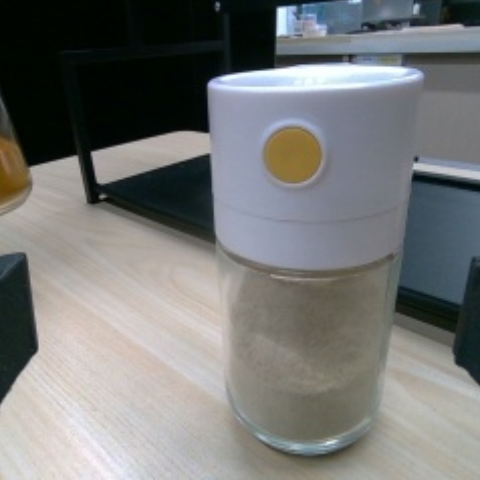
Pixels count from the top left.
[request] From the middle of the image, which direction, right or left, should a sideways sweep go so that it meets the white cap at column 313, row 122 on its way to the border?
1: left
2: right
[reply] 2: right
[request] If this photo were mirrored side-to-side, on which side of centre would the white cap at column 313, row 122 be: left or right?
1: right
2: left
[reply] 2: left
